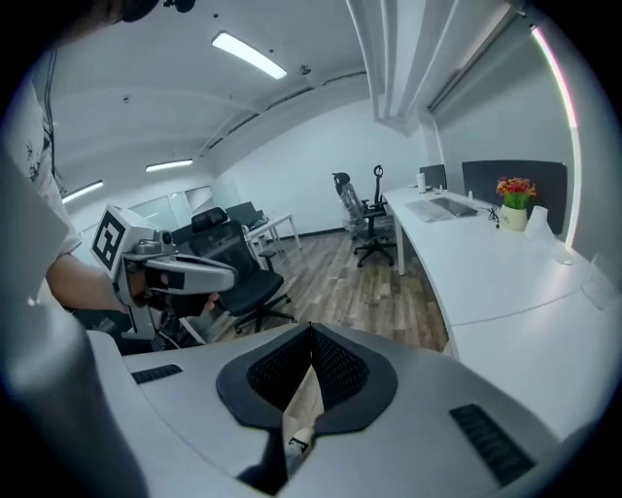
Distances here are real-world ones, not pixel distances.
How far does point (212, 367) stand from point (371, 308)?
1310 millimetres

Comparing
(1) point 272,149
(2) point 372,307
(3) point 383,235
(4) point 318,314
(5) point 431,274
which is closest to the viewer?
(5) point 431,274

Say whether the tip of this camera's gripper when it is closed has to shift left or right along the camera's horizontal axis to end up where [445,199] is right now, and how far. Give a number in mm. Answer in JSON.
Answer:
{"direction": "right", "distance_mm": 893}

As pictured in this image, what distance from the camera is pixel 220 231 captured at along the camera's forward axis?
124.7 cm

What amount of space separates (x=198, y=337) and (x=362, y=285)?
1.746m

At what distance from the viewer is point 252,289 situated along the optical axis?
112.8 cm

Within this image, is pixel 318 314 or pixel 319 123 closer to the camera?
pixel 318 314

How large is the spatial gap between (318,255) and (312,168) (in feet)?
6.005

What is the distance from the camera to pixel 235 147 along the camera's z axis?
3.210 meters

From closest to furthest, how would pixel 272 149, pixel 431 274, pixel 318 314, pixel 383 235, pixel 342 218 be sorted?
pixel 431 274 < pixel 318 314 < pixel 383 235 < pixel 342 218 < pixel 272 149

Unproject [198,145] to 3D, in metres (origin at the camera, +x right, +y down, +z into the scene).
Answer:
(-3.207, -3.044, 3.003)

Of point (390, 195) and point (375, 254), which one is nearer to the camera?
point (390, 195)

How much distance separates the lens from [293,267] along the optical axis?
91.88 inches

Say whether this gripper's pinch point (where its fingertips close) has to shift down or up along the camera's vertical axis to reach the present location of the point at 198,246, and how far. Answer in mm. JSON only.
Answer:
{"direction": "up", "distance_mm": 108}

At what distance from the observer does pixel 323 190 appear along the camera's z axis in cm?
295.7

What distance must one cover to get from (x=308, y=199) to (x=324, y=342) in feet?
10.898

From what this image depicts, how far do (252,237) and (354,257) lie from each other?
144.1 centimetres

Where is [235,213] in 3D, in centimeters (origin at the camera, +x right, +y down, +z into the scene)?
(-118.1, -60.9, 209.4)

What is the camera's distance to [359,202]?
184.1 centimetres

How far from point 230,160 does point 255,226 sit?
2722 mm

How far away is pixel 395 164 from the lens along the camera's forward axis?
222.9 cm

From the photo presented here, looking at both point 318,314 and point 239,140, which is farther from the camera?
point 239,140

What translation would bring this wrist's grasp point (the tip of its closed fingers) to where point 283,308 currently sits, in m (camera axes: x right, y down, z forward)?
(-0.296, 0.539, 1.381)

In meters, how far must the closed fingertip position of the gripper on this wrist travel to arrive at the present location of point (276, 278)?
1.110

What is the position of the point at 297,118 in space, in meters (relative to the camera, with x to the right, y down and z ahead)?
(-0.293, -2.803, 2.431)

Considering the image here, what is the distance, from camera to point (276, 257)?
9.903 feet

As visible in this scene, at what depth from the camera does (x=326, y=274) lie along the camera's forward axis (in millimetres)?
1870
